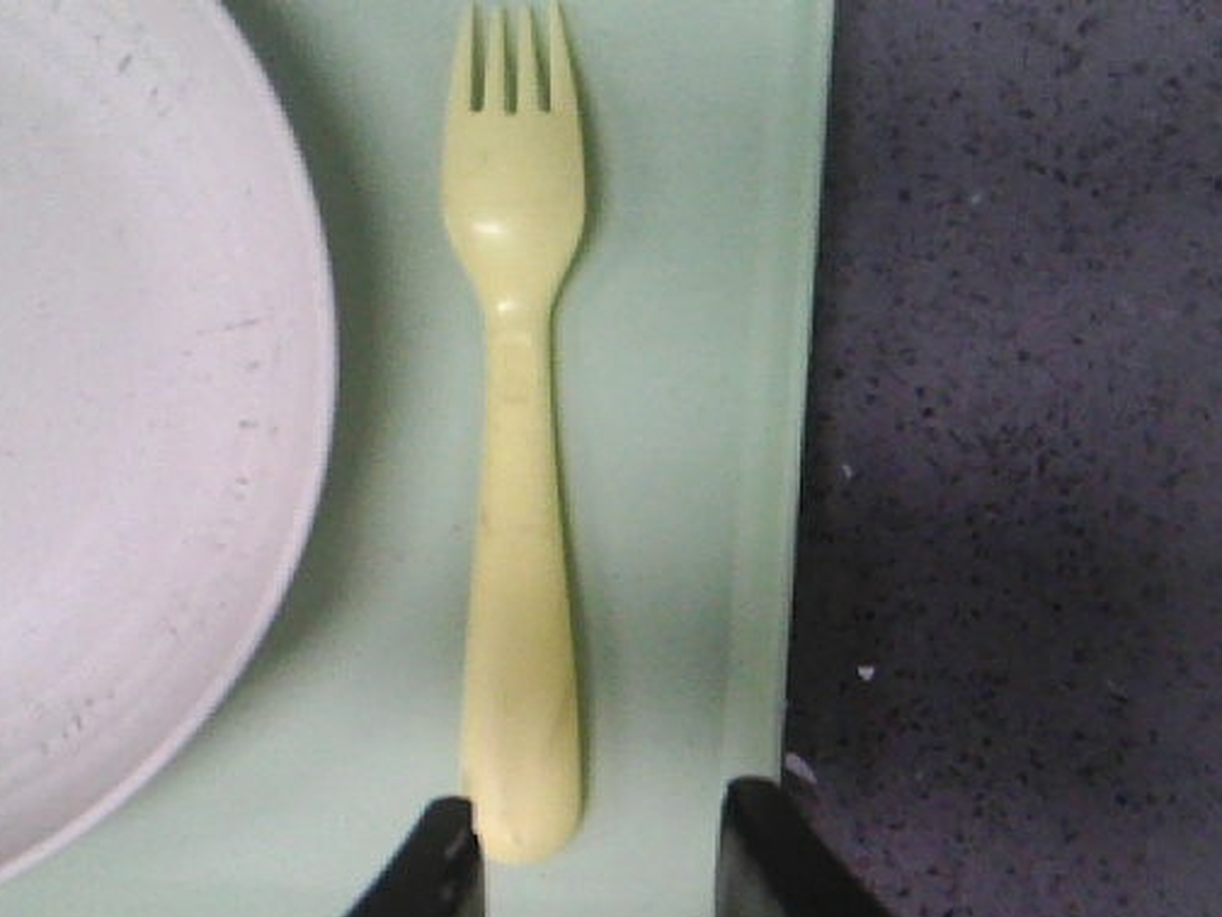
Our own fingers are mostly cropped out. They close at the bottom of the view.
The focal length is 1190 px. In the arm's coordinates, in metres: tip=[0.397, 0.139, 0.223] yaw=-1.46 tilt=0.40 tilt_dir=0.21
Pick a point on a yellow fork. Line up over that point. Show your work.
Yellow fork: at (515, 192)
Going straight down, the gripper lands at: (645, 747)
Gap right in the picture ≈ -0.021 m
Gap up in the picture ≈ 0.102 m
Picture right, in the arm's axes = (cos(yaw), sin(yaw)) = (cos(-1.46), sin(-1.46)) = (0.111, -0.994)
Picture up, in the arm's axes = (-sin(yaw), cos(yaw)) = (0.994, 0.111)
Move = gap right × picture right + gap up × picture up = -0.021 × (0.111, -0.994) + 0.102 × (0.994, 0.111) = (0.099, 0.032) m
New position = tip + move = (0.397, 0.139) + (0.099, 0.032) = (0.496, 0.171) m
Length of the move = √(0.099² + 0.032²) = 0.104 m
Already lined up (within 0.02 m)? 0.104 ≥ 0.02, so no
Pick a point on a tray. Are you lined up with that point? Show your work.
Tray: at (185, 903)
Going straight down, the gripper lands at: (645, 747)
Gap right in the picture ≈ -0.085 m
Gap up in the picture ≈ -0.027 m
Picture right, in the arm's axes = (cos(yaw), sin(yaw)) = (cos(-1.46), sin(-1.46)) = (0.111, -0.994)
Picture up, in the arm's axes = (-sin(yaw), cos(yaw)) = (0.994, 0.111)
Move = gap right × picture right + gap up × picture up = -0.085 × (0.111, -0.994) + (-0.027) × (0.994, 0.111) = (-0.036, 0.081) m
New position = tip + move = (0.397, 0.139) + (-0.036, 0.081) = (0.361, 0.220) m
Length of the move = √((-0.036)² + 0.081²) = 0.089 m
Lined up (within 0.02 m)? 0.089 ≥ 0.02, so no
